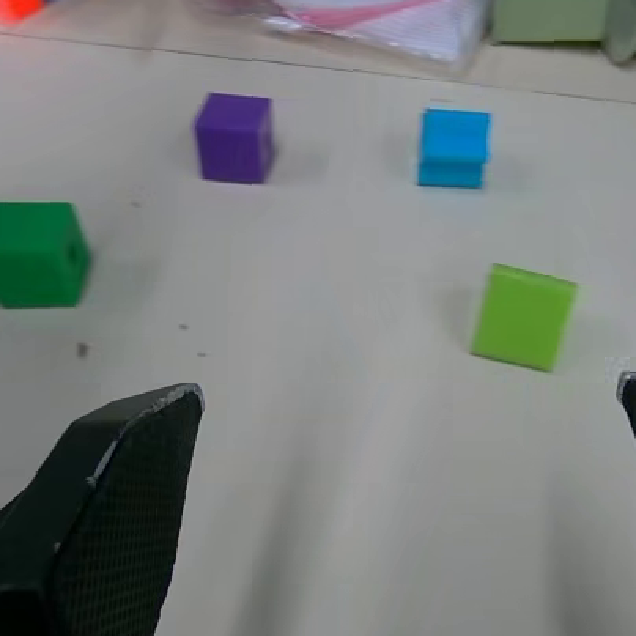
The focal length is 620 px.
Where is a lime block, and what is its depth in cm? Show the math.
Location: (525, 314)
Edge pixels: (510, 362), (536, 272)
Size in the image = √((536 - 510)² + (362 - 272)²) = 94 px
Actual size ≈ 3.2 cm
Distance = focal length · actual size / size in the image = 620 · 3.2 / 94 = 21.1 cm
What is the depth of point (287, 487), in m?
0.18
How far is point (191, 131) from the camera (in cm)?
31.1
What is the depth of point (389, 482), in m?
0.18
